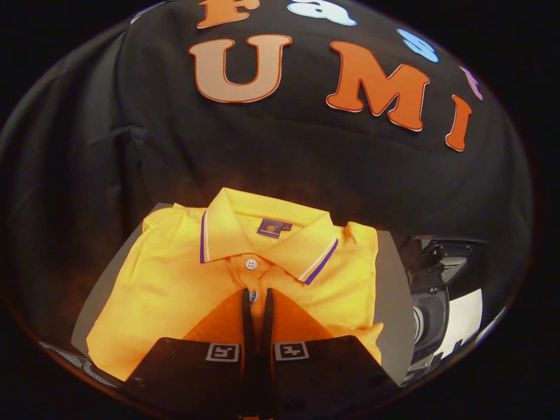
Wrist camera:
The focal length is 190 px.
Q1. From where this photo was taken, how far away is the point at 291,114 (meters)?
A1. 0.511 metres

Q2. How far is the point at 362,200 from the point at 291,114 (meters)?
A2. 0.458 metres

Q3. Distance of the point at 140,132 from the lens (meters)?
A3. 0.494 metres

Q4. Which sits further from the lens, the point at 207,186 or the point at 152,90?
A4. the point at 207,186

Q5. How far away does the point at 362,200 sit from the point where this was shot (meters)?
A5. 0.703 metres

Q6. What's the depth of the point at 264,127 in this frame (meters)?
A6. 0.549 metres

